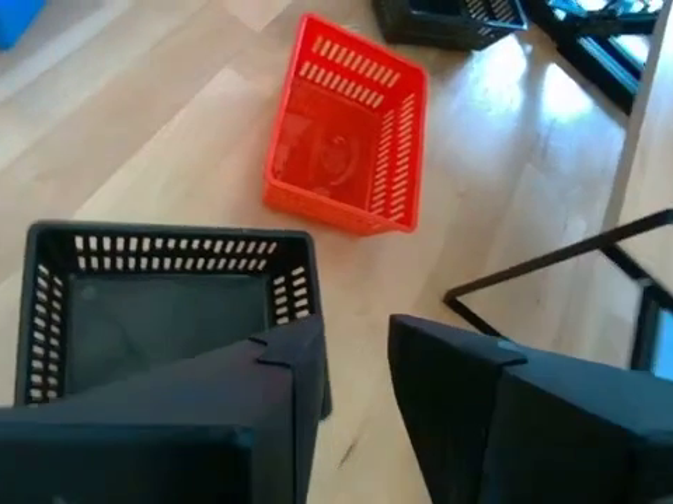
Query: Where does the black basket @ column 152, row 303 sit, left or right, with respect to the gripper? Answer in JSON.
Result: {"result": "left"}
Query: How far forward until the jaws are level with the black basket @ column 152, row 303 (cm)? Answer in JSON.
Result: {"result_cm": 16.7}
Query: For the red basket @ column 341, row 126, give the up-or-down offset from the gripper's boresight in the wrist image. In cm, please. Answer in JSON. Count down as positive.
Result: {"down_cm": -2.4}
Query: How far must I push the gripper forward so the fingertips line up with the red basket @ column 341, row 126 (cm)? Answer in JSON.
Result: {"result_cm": 31.8}
